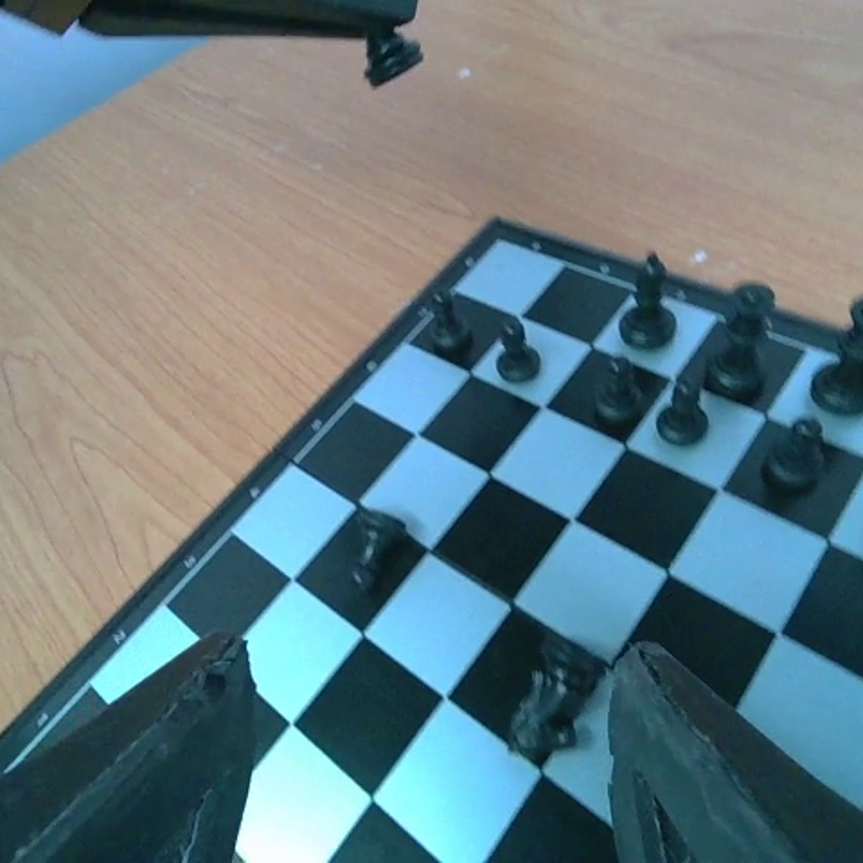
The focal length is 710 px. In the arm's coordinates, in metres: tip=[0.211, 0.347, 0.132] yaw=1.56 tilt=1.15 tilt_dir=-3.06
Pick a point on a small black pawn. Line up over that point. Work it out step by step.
Small black pawn: pixel (520, 364)
Spot straight below the gripper: (525, 802)
Gap right in the picture: about 0.010 m
Gap up in the picture: about 0.136 m
Picture right, in the arm's axes = (cos(yaw), sin(yaw)) = (cos(1.56), sin(1.56)) = (0.011, 1.000)
Picture up, in the arm's axes = (-sin(yaw), cos(yaw)) = (-1.000, 0.011)
Move = gap right * picture right + gap up * picture up = 0.010 * (0.011, 1.000) + 0.136 * (-1.000, 0.011) = (-0.136, 0.011) m
Goal = tip + move = (0.211, 0.347) + (-0.136, 0.011) = (0.075, 0.358) m
Length of the move = sqrt((-0.136)^2 + 0.011^2) = 0.136 m
Lined up before moving (within 0.02 m)? 0.136 >= 0.02, so no
